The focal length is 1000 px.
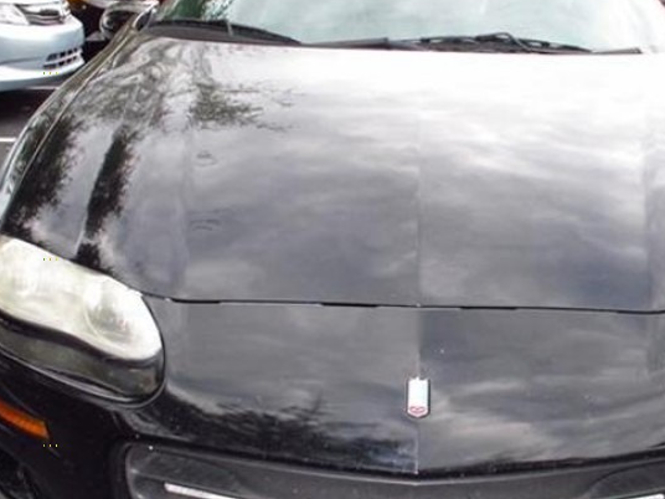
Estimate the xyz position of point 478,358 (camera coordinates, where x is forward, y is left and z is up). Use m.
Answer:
(1.74, -0.26, -0.19)

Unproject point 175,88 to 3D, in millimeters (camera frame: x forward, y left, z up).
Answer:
(2631, 397, 408)

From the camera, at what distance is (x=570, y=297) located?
1.84 meters

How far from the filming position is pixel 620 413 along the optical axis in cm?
170

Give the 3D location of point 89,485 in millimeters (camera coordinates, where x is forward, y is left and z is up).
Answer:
(1896, 450, -442)

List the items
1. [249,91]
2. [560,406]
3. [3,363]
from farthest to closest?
[249,91], [3,363], [560,406]

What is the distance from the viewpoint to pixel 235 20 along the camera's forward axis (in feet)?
10.4

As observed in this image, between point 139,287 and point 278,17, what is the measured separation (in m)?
1.48

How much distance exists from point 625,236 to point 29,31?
5.86 meters

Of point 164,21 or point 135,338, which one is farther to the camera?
point 164,21

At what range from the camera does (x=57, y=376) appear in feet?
6.29

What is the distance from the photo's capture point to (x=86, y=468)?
189 centimetres

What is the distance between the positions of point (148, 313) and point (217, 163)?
0.49 m

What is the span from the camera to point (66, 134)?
8.05ft

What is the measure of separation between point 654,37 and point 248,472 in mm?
2048

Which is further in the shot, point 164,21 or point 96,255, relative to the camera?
point 164,21

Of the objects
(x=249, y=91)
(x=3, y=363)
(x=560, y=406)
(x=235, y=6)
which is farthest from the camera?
(x=235, y=6)

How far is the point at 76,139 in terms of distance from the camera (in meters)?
2.41

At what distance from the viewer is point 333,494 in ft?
5.65

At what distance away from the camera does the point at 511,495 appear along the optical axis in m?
1.69

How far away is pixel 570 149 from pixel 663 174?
0.74 ft

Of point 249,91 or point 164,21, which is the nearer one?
point 249,91

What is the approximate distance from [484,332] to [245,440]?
0.46m
